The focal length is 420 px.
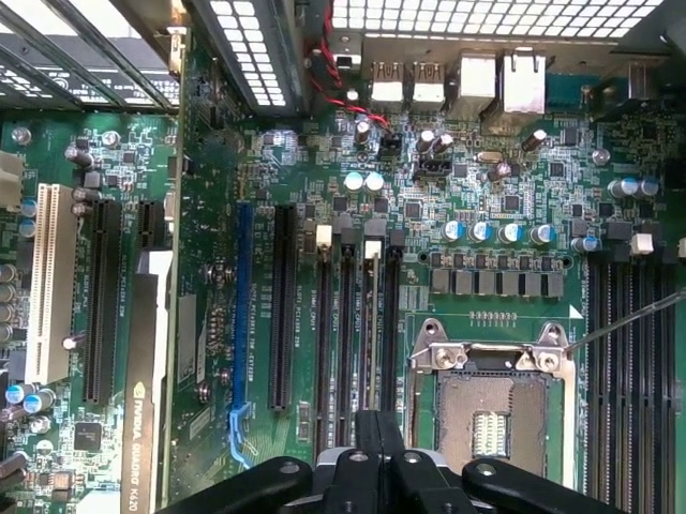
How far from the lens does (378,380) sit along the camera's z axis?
18.9 centimetres

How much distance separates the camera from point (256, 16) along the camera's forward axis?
121 mm

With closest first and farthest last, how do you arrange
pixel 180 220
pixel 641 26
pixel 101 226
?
pixel 180 220 < pixel 641 26 < pixel 101 226

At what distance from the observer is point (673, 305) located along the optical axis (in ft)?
0.622

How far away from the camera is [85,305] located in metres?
0.192

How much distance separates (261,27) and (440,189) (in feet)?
0.342

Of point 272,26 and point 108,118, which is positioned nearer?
point 272,26

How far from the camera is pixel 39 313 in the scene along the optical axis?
6.94 inches

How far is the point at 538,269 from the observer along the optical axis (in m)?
0.192

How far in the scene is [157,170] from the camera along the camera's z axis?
0.195 metres

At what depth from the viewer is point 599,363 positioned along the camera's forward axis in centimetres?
18.9

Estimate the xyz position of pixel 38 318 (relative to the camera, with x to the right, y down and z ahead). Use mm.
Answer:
(-129, 24, 176)

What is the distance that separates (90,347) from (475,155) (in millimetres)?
193

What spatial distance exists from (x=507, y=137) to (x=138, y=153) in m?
0.172

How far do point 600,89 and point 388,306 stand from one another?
0.457ft

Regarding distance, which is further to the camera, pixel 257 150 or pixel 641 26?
pixel 257 150

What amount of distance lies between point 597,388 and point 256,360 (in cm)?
15.4

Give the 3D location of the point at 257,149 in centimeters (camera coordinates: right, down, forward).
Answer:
(-3.9, -5.2, 19.6)

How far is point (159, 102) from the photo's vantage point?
0.613ft

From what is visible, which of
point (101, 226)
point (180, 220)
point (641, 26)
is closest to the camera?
point (180, 220)

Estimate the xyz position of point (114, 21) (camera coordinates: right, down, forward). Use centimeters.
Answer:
(-7.1, -7.4, 12.9)

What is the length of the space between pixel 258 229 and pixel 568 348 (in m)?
0.149

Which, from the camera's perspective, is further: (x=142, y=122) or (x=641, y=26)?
(x=142, y=122)
